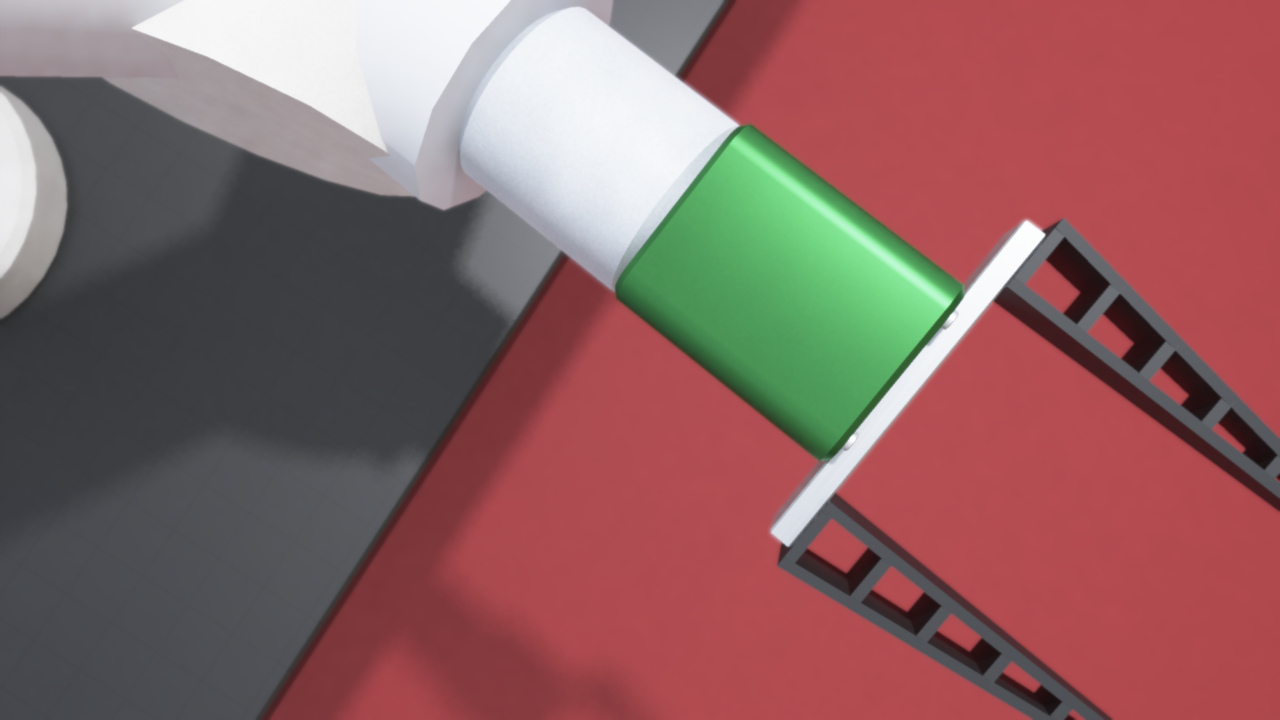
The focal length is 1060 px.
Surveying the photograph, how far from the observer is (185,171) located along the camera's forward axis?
1.605 feet

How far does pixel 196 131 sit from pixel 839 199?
0.368m

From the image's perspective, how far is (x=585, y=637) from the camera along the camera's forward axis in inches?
42.33

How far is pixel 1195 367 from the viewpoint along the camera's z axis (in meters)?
0.229

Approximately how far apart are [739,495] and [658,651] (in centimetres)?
17.9

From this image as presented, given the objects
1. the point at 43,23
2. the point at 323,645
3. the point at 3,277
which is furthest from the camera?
the point at 323,645

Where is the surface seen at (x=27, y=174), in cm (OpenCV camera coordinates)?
(-26.2, -7.9, 45.2)

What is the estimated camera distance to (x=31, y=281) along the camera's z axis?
1.547 ft

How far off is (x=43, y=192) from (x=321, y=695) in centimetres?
72.6

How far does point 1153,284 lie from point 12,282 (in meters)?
1.072

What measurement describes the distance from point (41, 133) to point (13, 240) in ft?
0.185

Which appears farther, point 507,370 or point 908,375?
point 507,370

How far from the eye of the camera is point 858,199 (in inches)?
44.64

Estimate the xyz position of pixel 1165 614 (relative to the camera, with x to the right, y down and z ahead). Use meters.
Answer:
(0.550, 0.266, 1.106)

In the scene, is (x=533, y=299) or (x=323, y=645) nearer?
(x=533, y=299)

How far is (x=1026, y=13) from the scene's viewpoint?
1164mm

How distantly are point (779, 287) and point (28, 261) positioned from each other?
37.8cm

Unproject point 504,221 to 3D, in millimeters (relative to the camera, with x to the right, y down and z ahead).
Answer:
(-63, -65, 494)

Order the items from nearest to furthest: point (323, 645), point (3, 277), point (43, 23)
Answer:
point (43, 23) → point (3, 277) → point (323, 645)

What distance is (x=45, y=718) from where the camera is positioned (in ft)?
1.519

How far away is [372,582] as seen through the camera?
1070mm

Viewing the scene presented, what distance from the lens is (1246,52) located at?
117.2 centimetres

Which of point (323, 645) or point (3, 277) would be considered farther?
point (323, 645)
